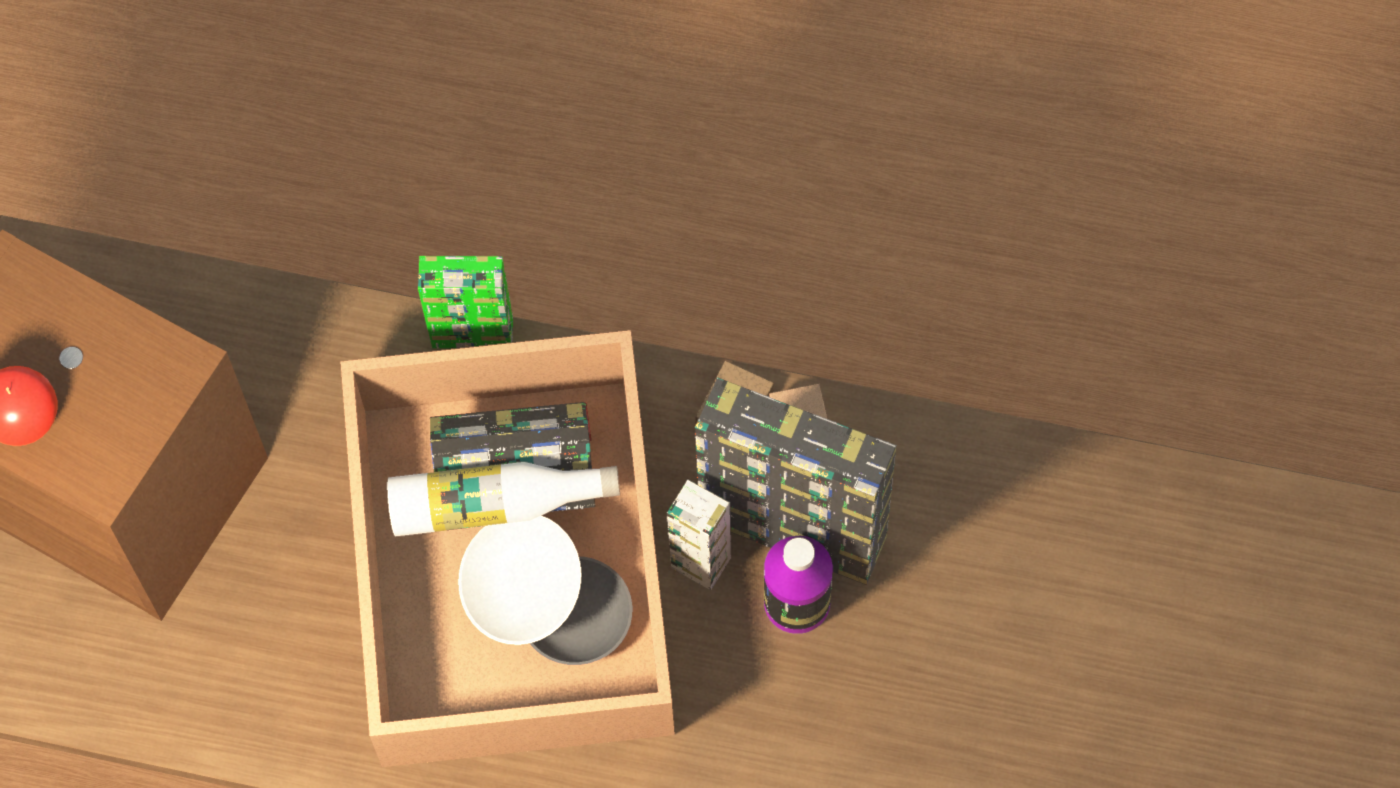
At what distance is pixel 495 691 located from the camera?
356.3 cm

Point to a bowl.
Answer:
[519, 580]

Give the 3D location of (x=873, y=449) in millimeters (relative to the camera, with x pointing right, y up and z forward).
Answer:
(168, -54, 3355)

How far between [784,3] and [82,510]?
5.500 ft

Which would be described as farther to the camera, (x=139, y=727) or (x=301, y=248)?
(x=301, y=248)

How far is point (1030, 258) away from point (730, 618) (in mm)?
1128

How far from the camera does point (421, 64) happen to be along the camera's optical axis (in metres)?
4.68

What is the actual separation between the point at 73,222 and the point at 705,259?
2.756 ft

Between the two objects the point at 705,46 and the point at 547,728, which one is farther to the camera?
the point at 705,46

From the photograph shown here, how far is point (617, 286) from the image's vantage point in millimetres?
4555

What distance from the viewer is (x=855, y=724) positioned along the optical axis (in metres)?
3.55

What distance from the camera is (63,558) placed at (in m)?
3.61

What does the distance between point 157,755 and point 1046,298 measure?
4.915ft

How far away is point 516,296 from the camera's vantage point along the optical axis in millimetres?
4553

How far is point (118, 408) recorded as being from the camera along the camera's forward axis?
3.36 metres

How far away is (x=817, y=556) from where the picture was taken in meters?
3.47

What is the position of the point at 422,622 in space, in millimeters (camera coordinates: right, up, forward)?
(-287, -236, 3590)

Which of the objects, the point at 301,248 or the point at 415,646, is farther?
the point at 301,248
